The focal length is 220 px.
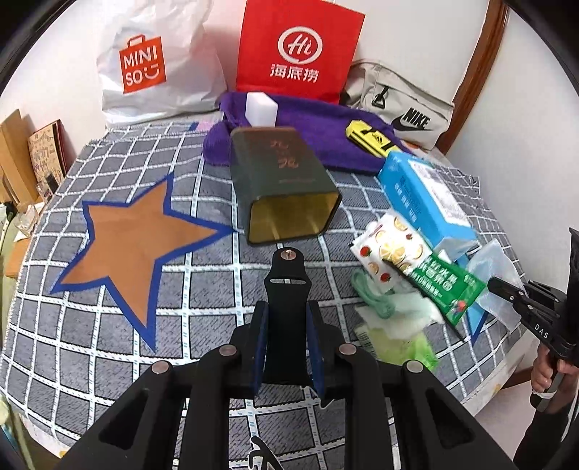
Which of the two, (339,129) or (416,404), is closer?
(416,404)

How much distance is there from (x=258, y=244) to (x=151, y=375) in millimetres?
154

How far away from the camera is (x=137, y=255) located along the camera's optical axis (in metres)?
0.17

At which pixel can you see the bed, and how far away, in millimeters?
(119, 365), 117 millimeters

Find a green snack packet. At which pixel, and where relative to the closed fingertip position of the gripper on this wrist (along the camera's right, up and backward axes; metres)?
[445,286], offset (0.159, 0.000, -0.048)

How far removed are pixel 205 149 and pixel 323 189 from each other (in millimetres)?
165

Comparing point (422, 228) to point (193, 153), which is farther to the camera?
point (193, 153)

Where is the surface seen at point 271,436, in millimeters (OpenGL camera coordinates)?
(-10, -128, -114)

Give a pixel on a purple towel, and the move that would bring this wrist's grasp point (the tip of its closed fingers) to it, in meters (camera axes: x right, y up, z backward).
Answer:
(311, 123), offset (0.050, 0.281, -0.245)

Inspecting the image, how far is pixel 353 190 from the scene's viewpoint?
279mm

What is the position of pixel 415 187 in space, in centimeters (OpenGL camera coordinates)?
(15.8, 7.8, -23.0)

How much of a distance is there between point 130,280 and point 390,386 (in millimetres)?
197

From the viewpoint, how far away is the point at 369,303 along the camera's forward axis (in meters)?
0.16

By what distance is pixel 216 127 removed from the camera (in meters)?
0.24

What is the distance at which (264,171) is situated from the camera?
0.562 feet

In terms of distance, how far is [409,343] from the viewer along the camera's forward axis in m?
0.15

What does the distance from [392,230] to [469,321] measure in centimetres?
17.2

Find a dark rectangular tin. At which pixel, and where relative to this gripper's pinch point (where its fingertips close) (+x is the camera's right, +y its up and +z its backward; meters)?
[286, 192], offset (0.001, 0.079, -0.031)

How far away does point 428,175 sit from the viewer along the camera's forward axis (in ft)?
0.82

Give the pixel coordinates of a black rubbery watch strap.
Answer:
[286,289]

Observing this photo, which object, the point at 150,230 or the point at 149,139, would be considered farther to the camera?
the point at 149,139

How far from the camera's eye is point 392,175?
0.28 m
